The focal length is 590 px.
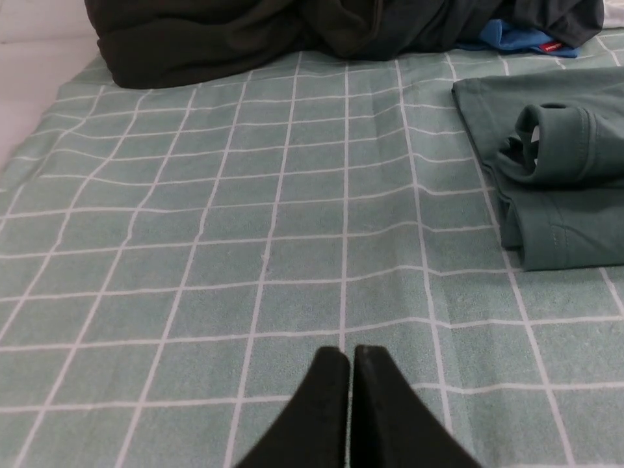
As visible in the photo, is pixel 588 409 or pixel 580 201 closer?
pixel 588 409

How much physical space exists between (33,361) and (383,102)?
0.328 metres

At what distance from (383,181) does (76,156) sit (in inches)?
9.80

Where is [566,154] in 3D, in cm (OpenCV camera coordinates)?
(13.5, -4.2, 30.7)

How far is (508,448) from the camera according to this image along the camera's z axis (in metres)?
0.236

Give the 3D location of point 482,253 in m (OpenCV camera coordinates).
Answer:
(0.097, 0.011, 0.331)

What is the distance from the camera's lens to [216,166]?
0.448 metres

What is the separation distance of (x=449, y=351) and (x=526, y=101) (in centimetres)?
25.6

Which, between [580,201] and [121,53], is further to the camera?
[121,53]

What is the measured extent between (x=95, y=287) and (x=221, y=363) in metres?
0.107

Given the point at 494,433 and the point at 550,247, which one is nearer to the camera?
the point at 494,433

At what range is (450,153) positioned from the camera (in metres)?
0.422

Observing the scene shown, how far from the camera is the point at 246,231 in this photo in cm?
37.7

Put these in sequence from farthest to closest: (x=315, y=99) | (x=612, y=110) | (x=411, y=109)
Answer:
(x=315, y=99)
(x=411, y=109)
(x=612, y=110)

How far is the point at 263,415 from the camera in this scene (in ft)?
0.873

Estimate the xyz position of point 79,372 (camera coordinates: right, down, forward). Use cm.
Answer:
(-11.7, 7.0, 30.2)

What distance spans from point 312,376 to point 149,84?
53.2 cm

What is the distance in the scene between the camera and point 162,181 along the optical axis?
1.445ft

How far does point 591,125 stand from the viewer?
30.1 centimetres

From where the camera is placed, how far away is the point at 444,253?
0.337 meters

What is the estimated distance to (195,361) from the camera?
29.7 centimetres

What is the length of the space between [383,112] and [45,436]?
13.26 inches

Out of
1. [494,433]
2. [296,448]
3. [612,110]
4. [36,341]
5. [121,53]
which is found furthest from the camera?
[121,53]
